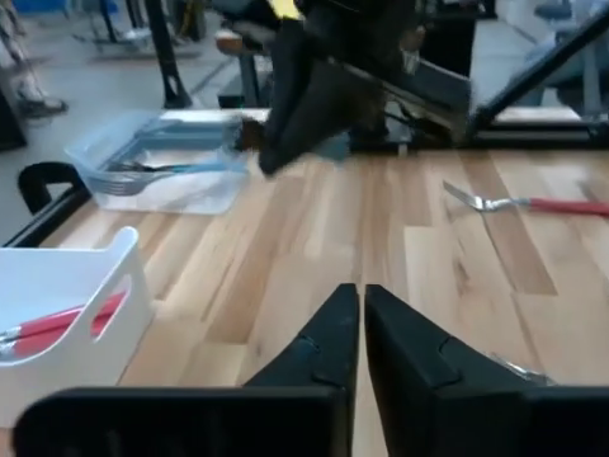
Input: Is the spot at pixel (176, 128) out past 50 centimetres from the camera? Format: JSON
Output: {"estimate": true}
Input: How long would a straight line from the spot at pixel (457, 342) to the spot at pixel (168, 86) be? Report lengths in cm. Round it. Format: JSON
Output: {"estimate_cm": 378}
Input: Estimate depth: the spot at pixel (594, 351). Report lengths in cm. Round it. Format: JSON
Output: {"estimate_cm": 30}
Input: What depth would a depth sensor at the camera report for the spot at pixel (457, 342)? Report lengths in cm. Round it. Format: JSON
Output: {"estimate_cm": 7}
Input: Guess how far the spot at pixel (546, 203) is from the lens. Report lengths in cm. Round it. Format: JSON
Output: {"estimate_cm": 46}
Input: Which is farther from the spot the photo was taken from, the spot at pixel (168, 86) or the spot at pixel (522, 179)? Format: JSON
Output: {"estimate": "spot at pixel (168, 86)"}
